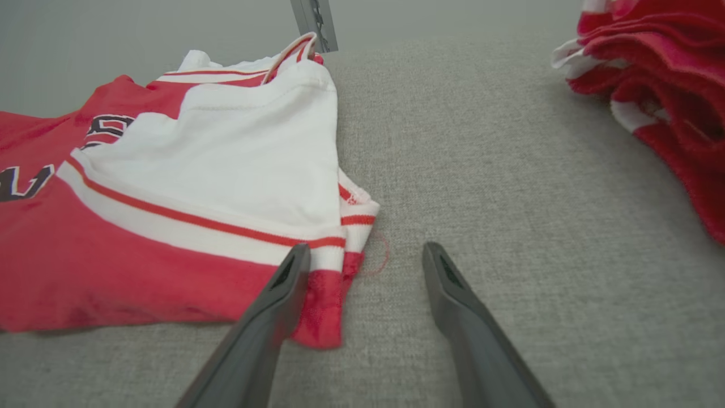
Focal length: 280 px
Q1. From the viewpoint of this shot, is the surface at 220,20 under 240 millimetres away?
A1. nope

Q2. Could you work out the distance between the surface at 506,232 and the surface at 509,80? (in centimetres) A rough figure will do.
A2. ~13 centimetres

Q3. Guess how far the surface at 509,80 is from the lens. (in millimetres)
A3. ~178 millimetres

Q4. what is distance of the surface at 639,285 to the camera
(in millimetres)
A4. ~88 millimetres

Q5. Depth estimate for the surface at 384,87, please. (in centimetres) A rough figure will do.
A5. ~20 centimetres

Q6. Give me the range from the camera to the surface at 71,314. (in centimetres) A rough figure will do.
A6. ~11 centimetres

